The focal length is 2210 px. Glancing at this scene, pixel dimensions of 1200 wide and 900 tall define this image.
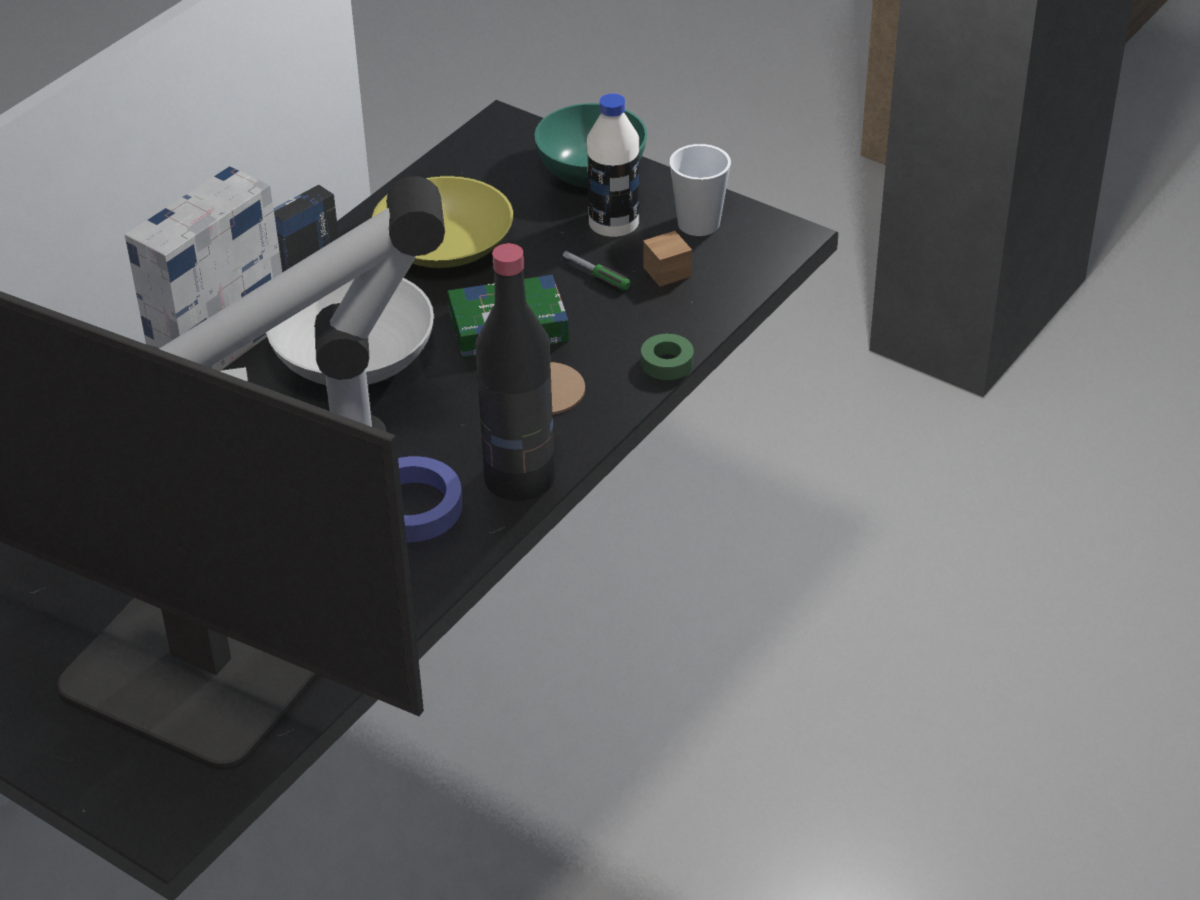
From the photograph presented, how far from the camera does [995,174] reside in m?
3.37

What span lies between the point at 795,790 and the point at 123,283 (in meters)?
1.13

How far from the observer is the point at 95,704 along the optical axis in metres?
2.13

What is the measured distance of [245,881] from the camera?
294.2 cm

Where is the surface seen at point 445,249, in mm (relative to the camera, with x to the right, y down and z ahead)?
(-187, -243, 2674)

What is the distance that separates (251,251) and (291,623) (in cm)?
60.4

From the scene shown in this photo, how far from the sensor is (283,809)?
3031 mm

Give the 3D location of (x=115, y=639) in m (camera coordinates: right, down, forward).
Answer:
(-0.482, 0.188, 2.195)

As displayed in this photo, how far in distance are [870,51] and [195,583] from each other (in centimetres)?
230.0

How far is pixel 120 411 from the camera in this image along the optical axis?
6.377ft

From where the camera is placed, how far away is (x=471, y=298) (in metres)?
2.56

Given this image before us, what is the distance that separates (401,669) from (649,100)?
8.266ft

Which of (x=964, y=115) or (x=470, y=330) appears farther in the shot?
(x=964, y=115)

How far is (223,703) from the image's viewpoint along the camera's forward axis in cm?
213.1

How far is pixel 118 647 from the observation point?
2187mm

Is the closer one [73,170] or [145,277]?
[145,277]

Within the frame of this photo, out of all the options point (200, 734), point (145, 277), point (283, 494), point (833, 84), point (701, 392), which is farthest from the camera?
point (833, 84)
